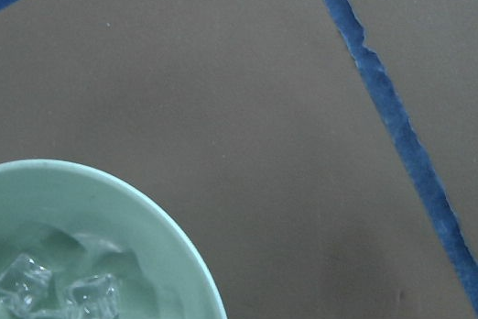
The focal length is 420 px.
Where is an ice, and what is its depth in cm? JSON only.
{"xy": [19, 288], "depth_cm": 18.9}
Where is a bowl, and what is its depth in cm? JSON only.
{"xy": [67, 213], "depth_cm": 16.9}
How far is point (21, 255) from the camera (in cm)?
18.7
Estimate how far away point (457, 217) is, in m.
0.170
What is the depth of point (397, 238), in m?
0.174
